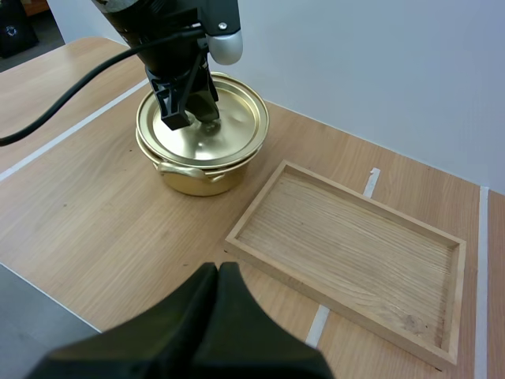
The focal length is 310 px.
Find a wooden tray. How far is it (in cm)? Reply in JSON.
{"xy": [347, 236], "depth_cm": 38.9}
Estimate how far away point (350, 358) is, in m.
0.306
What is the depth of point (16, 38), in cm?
178.4
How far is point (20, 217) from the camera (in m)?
0.369
